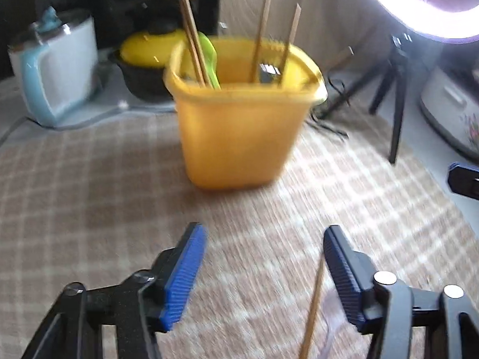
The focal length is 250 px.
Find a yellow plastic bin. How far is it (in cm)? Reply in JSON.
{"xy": [238, 136], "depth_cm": 22.0}
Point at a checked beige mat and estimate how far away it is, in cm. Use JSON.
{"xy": [58, 201], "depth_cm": 22.7}
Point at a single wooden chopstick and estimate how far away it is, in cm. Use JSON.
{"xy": [307, 338], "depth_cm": 18.9}
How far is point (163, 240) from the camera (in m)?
0.23
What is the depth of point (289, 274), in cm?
23.4
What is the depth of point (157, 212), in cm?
25.3
